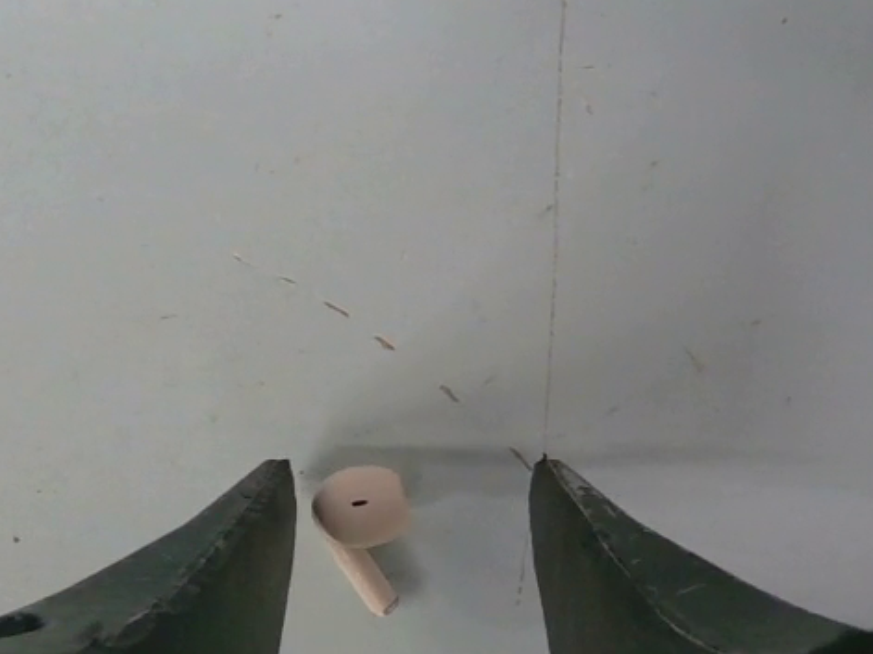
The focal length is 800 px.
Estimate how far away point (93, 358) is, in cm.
15.0
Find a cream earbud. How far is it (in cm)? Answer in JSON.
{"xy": [360, 499], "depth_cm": 15.6}
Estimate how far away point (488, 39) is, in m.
0.14
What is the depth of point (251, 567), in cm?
10.7
